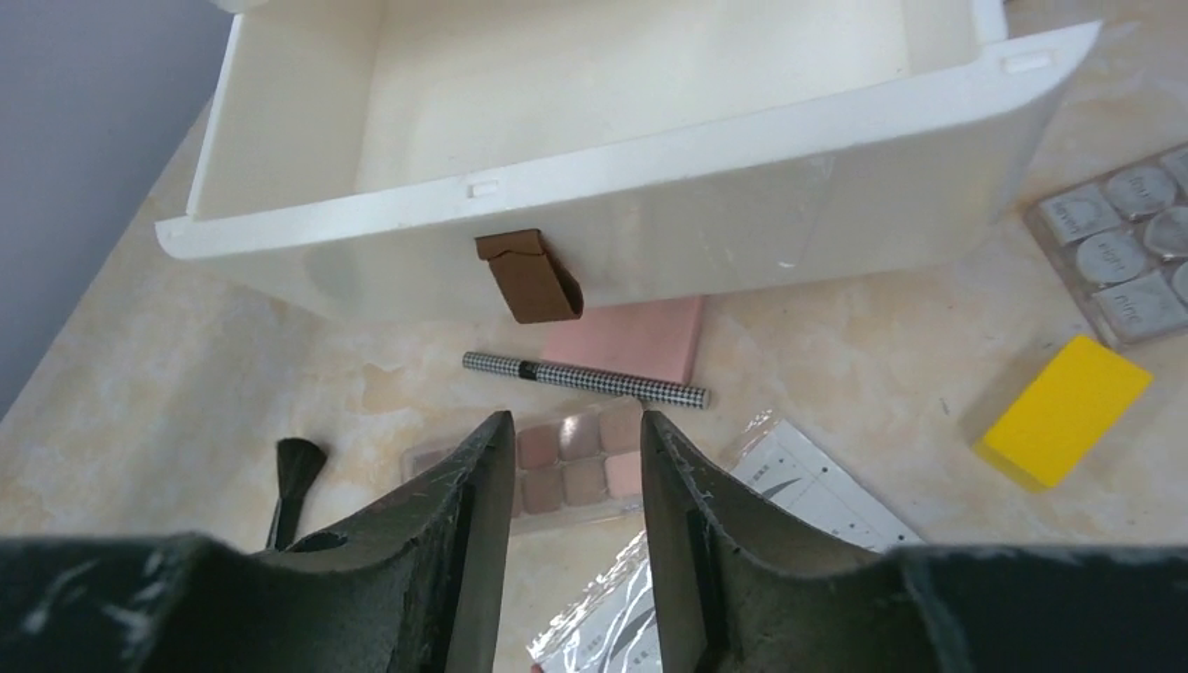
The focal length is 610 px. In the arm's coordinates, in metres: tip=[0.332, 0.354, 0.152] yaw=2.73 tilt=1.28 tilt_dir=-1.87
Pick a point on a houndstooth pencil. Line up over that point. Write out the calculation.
Houndstooth pencil: pixel (558, 375)
Going straight down, the gripper lands at: (694, 496)
Offset right in the picture ≈ -0.063 m
Offset up in the picture ≈ 0.061 m
Picture right, in the arm's axes = (cos(yaw), sin(yaw)) = (cos(2.73), sin(2.73)) = (-0.916, 0.400)
Picture up, in the arm's axes = (-sin(yaw), cos(yaw)) = (-0.400, -0.916)
Move = offset right * picture right + offset up * picture up = -0.063 * (-0.916, 0.400) + 0.061 * (-0.400, -0.916) = (0.033, -0.081) m
Target = tip + move = (0.332, 0.354) + (0.033, -0.081) = (0.365, 0.273) m
Distance to move = sqrt(0.033^2 + (-0.081)^2) = 0.087 m
Lined up before moving (within 0.02 m)? 0.087 >= 0.02, so no
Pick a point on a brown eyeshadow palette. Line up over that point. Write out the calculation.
Brown eyeshadow palette: pixel (579, 484)
Going straight down, the gripper lands at: (694, 496)
Offset right in the picture ≈ -0.054 m
Offset up in the picture ≈ 0.008 m
Picture right, in the arm's axes = (cos(yaw), sin(yaw)) = (cos(2.73), sin(2.73)) = (-0.916, 0.400)
Picture up, in the arm's axes = (-sin(yaw), cos(yaw)) = (-0.400, -0.916)
Move = offset right * picture right + offset up * picture up = -0.054 * (-0.916, 0.400) + 0.008 * (-0.400, -0.916) = (0.046, -0.029) m
Target = tip + move = (0.332, 0.354) + (0.046, -0.029) = (0.378, 0.325) m
Distance to move = sqrt(0.046^2 + (-0.029)^2) = 0.054 m
Lined up before moving (within 0.02 m)? 0.054 >= 0.02, so no
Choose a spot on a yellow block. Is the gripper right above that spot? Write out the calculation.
Yellow block: pixel (1090, 384)
Going straight down, the gripper lands at: (694, 496)
Offset right in the picture ≈ 0.142 m
Offset up in the picture ≈ 0.024 m
Picture right, in the arm's axes = (cos(yaw), sin(yaw)) = (cos(2.73), sin(2.73)) = (-0.916, 0.400)
Picture up, in the arm's axes = (-sin(yaw), cos(yaw)) = (-0.400, -0.916)
Move = offset right * picture right + offset up * picture up = 0.142 * (-0.916, 0.400) + 0.024 * (-0.400, -0.916) = (-0.140, 0.035) m
Target = tip + move = (0.332, 0.354) + (-0.140, 0.035) = (0.192, 0.389) m
Distance to move = sqrt((-0.140)^2 + 0.035^2) = 0.144 m
Lined up (within 0.02 m)? 0.144 >= 0.02, so no
